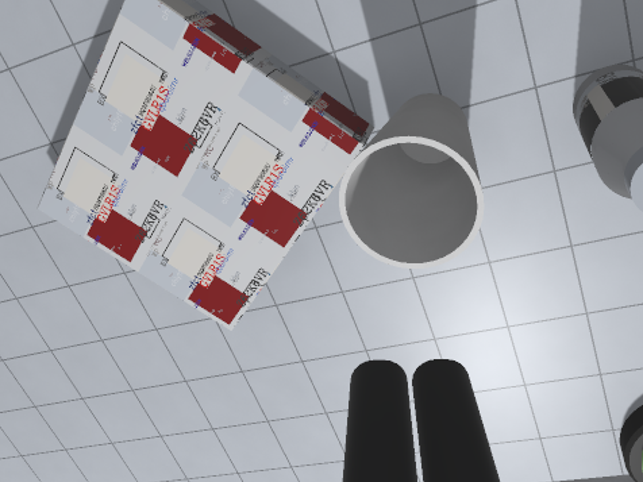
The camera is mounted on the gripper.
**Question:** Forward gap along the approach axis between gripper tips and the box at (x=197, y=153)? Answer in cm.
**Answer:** about 26.3 cm

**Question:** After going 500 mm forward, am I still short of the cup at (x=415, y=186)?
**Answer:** no

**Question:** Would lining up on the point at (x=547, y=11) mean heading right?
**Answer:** yes

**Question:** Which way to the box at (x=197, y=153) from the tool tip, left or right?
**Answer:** left

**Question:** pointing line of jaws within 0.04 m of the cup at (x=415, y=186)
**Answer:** yes

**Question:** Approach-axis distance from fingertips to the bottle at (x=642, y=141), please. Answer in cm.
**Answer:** about 15.1 cm

